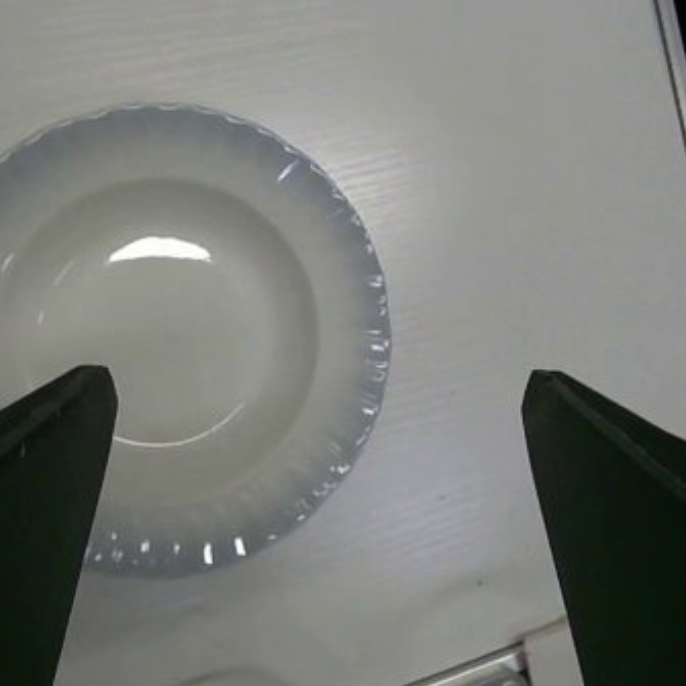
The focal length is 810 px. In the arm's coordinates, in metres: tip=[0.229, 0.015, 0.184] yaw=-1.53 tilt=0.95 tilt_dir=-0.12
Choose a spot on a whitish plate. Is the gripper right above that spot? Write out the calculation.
Whitish plate: at (148, 333)
Where the gripper would land: (210, 357)
Offset right in the picture ≈ -0.027 m
Offset up in the picture ≈ 0.010 m
Picture right, in the arm's axes = (cos(yaw), sin(yaw)) = (cos(-1.53), sin(-1.53)) = (0.041, -0.999)
Picture up, in the arm's axes = (-sin(yaw), cos(yaw)) = (0.999, 0.041)
Move = offset right × picture right + offset up × picture up = -0.027 × (0.041, -0.999) + 0.010 × (0.999, 0.041) = (0.009, 0.027) m
New position = tip + move = (0.229, 0.015) + (0.009, 0.027) = (0.238, 0.042) m
Distance to move = √(0.009² + 0.027²) = 0.028 m
Lined up (within 0.02 m)? 0.028 ≥ 0.02, so no
